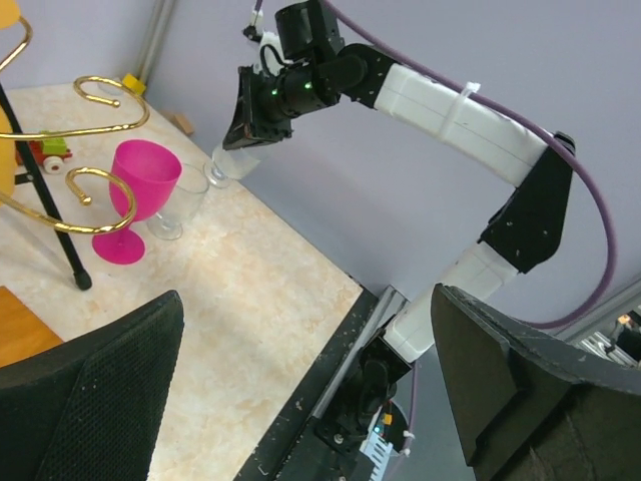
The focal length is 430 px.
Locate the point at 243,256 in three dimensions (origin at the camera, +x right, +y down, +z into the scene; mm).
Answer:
(-137, 28, 768)

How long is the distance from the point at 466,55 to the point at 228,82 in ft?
1.574

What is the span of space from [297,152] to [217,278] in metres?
0.343

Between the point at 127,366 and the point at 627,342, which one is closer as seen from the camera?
the point at 127,366

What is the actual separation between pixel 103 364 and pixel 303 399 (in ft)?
1.917

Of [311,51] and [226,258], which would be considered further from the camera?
[226,258]

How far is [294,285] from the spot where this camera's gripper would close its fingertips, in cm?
64.3

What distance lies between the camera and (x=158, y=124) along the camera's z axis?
898 millimetres

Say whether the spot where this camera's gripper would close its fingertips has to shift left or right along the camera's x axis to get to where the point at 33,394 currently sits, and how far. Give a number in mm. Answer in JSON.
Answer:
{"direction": "left", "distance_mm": 42}

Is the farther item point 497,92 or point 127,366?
point 497,92

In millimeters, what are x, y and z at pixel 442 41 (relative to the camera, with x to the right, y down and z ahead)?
(200, -328, 713)

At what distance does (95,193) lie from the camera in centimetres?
68.3

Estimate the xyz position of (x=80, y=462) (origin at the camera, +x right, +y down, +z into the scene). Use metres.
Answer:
(-0.045, 0.042, 0.079)

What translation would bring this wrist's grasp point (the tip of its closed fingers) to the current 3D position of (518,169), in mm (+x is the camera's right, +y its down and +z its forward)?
(201, -90, 286)

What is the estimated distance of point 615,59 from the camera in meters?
0.628

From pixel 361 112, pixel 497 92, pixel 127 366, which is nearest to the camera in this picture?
pixel 127 366

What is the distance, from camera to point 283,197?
96.8cm

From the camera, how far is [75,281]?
0.563 m

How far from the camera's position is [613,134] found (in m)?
0.666

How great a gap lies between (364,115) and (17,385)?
0.805 metres

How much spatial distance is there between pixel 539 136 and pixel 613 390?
418mm

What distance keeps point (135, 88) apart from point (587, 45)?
853mm

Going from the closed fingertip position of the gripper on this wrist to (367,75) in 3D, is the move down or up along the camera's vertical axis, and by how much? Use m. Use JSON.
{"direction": "up", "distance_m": 0.198}

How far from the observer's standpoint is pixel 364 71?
18.19 inches

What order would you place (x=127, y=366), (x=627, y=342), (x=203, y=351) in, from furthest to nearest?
(x=627, y=342) → (x=203, y=351) → (x=127, y=366)

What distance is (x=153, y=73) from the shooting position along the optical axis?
3.219ft

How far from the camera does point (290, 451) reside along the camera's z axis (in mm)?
566
